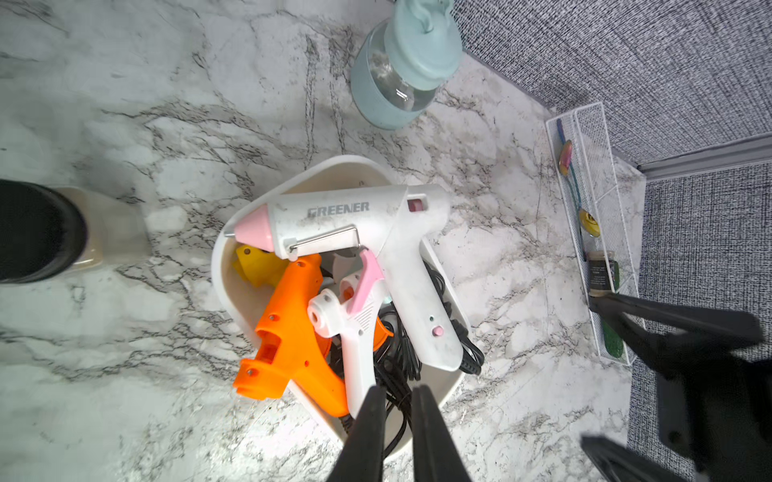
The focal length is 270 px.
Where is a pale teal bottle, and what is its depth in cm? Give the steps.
Location: (408, 57)
Edges: (373, 30), (441, 85)
Size in pixels = √((441 - 373)² + (85 - 30)²) = 87 px
True size ≈ 7.4 cm
Distance from the camera = focal length · true size / size in pixels = 270 · 7.4 / 87 = 23.0 cm
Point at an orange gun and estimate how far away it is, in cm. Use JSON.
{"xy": [290, 358], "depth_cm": 18.0}
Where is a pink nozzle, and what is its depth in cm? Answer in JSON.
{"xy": [253, 228], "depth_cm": 17.3}
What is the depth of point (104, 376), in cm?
20.2
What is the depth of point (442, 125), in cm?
34.7
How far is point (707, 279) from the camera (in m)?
0.556
